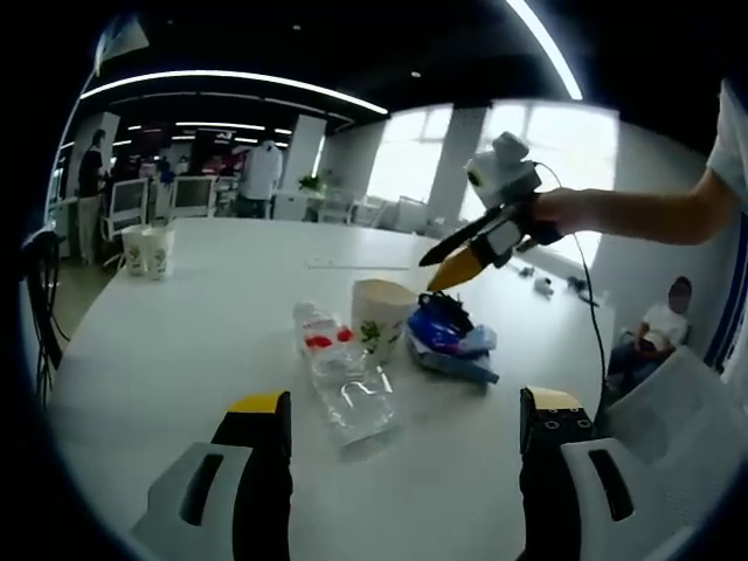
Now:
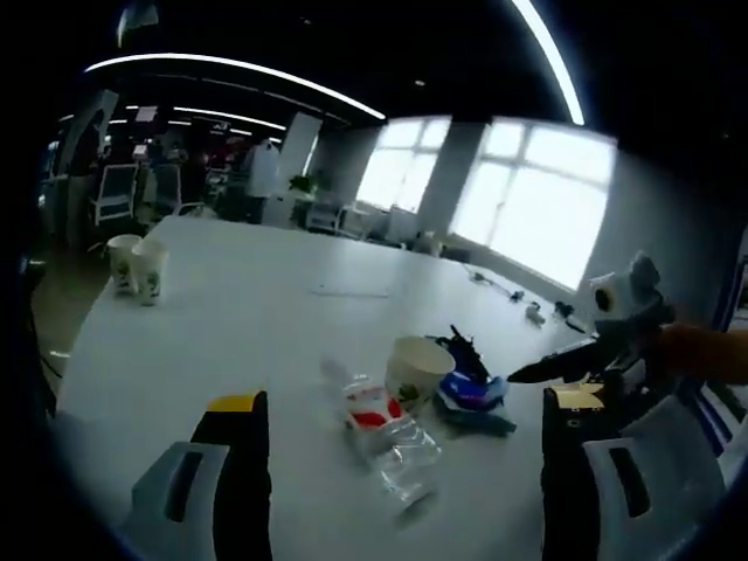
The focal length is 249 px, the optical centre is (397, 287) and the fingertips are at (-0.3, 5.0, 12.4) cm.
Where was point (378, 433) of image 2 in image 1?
[329, 361]
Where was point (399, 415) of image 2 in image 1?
[346, 339]
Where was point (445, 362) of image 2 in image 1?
[403, 294]
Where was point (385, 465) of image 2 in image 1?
[335, 397]
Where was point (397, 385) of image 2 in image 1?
[359, 323]
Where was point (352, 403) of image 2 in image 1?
[306, 331]
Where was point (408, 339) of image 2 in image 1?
[370, 280]
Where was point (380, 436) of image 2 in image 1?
[333, 367]
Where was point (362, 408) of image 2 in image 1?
[313, 333]
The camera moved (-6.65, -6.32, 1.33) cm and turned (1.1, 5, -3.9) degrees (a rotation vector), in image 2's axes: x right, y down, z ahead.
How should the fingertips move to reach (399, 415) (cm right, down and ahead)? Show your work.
In image 1: (346, 339)
Lens distortion: small
Without the rotation = (346, 339) rotated by (-1.1, -5, 3.9) degrees = (319, 341)
Shift in x = 319 - 399 = -80 px
Pixels from centre = 319 - 397 = -78 px
Depth = (focal length · move right - pixels from centre · move ahead) / shift = (249 · (-6.65) - (-78) · 1.33) / (-80) = (-1655.85 - (-103.74)) / (-80) = -1552.11 / (-80) = 19.4 cm
Right of the camera ≈ 0.2 cm
Down from the camera ≈ 10.9 cm
From the fingertips = (right, down, depth) - fingertips = (0.2, 10.9, 19.4) - (-0.3, 5.0, 12.4) = (0.5, 5.9, 7.0) cm
Would the fingertips close on that exact spot? no
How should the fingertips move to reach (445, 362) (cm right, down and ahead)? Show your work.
In image 1: (403, 294)
Lens distortion: small
Without the rotation = (403, 294) rotated by (-1.1, -5, 3.9) degrees = (381, 298)
Shift in x = 381 - 445 = -64 px
Pixels from centre = 381 - 397 = -16 px
Depth = (focal length · move right - pixels from centre · move ahead) / shift = (249 · (-6.65) - (-16) · 1.33) / (-64) = (-1655.85 - (-21.28)) / (-64) = -1634.57 / (-64) = 25.5 cm
Right of the camera ≈ 5.2 cm
Down from the camera ≈ 8.1 cm
From the fingertips = (right, down, depth) - fingertips = (5.2, 8.1, 25.5) - (-0.3, 5.0, 12.4) = (5.5, 3.1, 13.1) cm
Would the fingertips close on that exact spot? no
